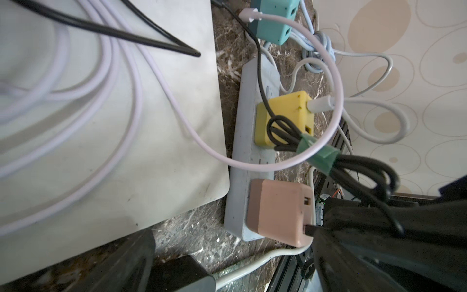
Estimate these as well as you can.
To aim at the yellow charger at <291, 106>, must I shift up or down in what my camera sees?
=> Up.
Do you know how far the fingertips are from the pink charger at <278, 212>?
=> Approximately 4.7 cm.
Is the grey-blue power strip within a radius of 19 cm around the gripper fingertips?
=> Yep.
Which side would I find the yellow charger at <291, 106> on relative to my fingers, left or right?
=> Right.
